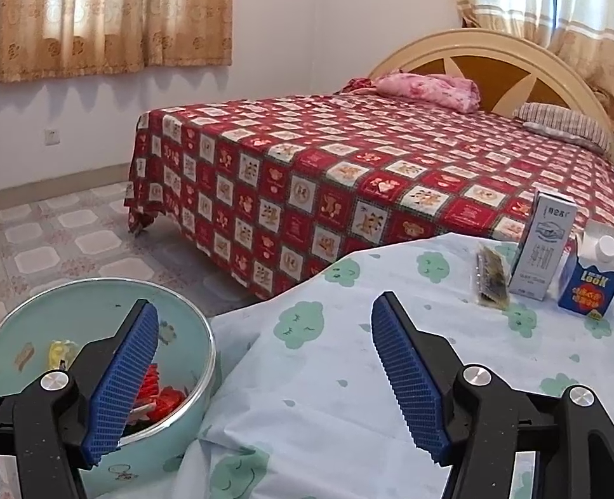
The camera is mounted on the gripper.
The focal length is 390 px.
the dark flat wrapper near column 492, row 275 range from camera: 17.7 inches
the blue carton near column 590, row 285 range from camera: 15.5 inches
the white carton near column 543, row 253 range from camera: 16.4 inches
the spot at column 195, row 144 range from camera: 45.5 inches
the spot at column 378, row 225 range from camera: 31.2 inches
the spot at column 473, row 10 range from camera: 83.5 inches
